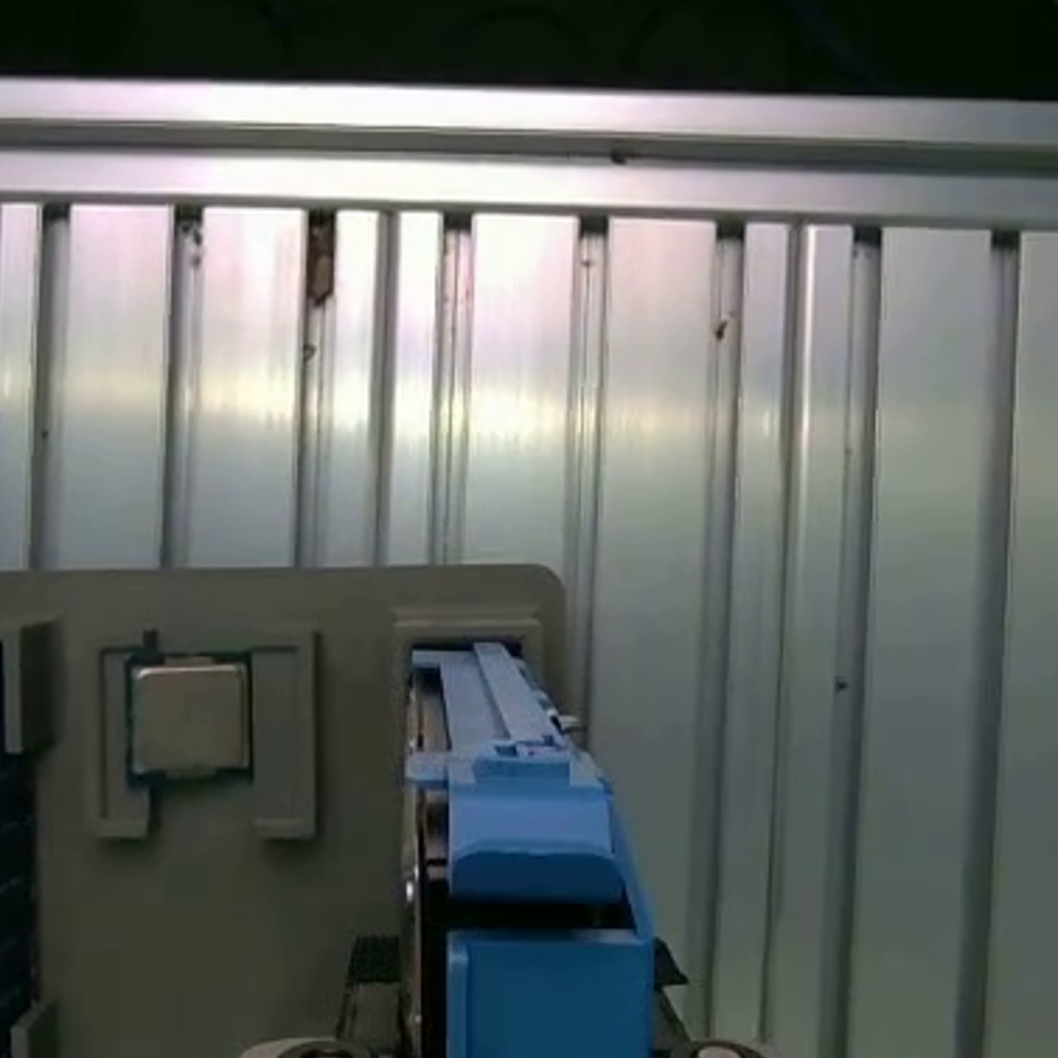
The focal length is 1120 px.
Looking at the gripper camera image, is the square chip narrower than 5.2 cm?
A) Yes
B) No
A)
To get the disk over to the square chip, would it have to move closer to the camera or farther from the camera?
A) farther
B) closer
A)
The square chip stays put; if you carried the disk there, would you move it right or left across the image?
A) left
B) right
A)
